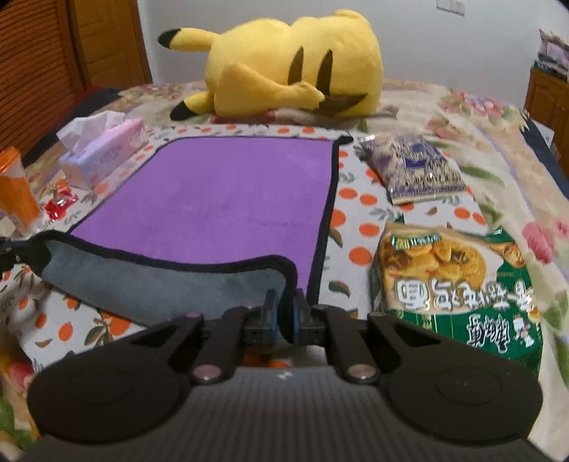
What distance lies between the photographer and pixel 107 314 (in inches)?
7.37

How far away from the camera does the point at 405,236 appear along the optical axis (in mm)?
181

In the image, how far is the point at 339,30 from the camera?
380 millimetres

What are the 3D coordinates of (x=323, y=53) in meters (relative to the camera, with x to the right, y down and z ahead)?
(0.070, -0.331, 0.402)

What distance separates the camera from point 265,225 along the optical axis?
25.4 cm

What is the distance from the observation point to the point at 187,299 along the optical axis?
0.571 ft

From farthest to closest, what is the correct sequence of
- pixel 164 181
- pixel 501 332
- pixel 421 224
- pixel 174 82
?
pixel 174 82, pixel 164 181, pixel 421 224, pixel 501 332

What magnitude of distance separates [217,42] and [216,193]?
407 millimetres

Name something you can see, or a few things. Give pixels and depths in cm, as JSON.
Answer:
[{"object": "green snack bag", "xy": [455, 284], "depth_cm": 15.0}]

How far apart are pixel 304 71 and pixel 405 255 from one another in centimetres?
41.7

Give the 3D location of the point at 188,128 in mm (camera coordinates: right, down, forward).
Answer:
(-194, -209, 472)

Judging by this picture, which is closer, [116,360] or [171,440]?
[171,440]

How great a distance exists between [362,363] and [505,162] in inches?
21.76

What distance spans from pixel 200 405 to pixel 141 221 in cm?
27.4

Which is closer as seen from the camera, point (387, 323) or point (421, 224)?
point (387, 323)

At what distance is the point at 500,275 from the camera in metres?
0.151

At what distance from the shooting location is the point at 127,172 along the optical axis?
36.6 cm

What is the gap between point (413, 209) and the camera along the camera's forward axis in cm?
26.6
